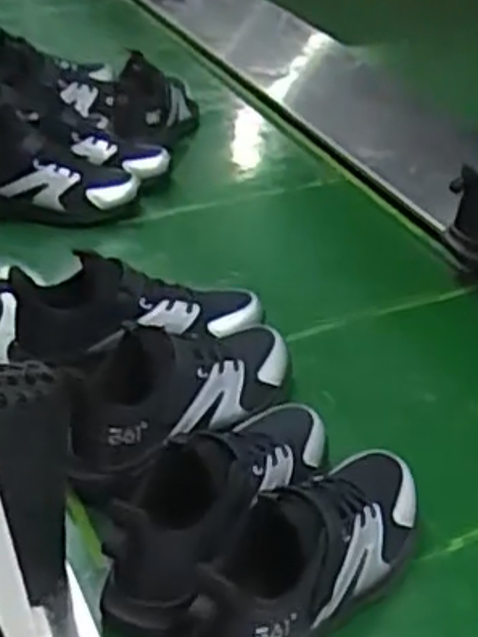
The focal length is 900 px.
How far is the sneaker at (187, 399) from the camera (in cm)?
82.8
